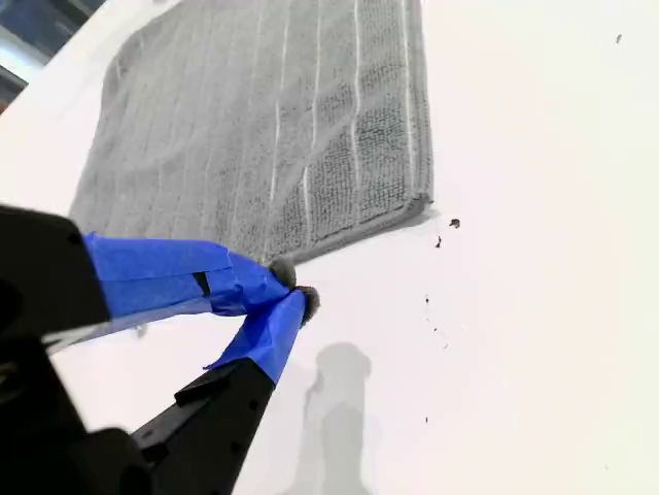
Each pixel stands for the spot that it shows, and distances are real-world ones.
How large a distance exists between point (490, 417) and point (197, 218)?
0.191 metres

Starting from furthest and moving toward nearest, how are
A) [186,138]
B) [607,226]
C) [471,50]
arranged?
[186,138]
[471,50]
[607,226]

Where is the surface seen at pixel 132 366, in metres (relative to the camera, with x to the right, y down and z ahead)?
(-0.104, 0.062, 0.241)

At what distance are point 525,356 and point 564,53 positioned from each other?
0.107 metres

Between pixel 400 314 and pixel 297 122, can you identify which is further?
pixel 297 122

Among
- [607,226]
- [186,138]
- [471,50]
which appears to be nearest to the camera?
[607,226]

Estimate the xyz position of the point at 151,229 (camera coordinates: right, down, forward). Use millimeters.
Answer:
(-113, -11, 290)

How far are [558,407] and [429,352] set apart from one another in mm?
40

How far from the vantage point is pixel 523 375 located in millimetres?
132

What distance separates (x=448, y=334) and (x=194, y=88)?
277 mm

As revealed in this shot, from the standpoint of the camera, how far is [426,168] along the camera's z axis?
0.588 feet

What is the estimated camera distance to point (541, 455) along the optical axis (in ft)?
0.399

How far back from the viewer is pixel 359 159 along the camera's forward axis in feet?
0.664

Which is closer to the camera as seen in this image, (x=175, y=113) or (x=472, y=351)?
(x=472, y=351)

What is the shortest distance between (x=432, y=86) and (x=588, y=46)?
0.058 metres

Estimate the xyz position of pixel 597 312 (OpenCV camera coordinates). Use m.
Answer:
(0.072, 0.018, 0.127)

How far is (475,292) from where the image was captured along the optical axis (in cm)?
14.9

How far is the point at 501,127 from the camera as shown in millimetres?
168

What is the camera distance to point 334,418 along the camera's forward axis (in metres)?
0.161

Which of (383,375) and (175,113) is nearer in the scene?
(383,375)

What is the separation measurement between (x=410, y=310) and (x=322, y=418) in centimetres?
4.8

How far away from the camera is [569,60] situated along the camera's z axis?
0.162 meters

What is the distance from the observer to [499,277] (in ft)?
0.481
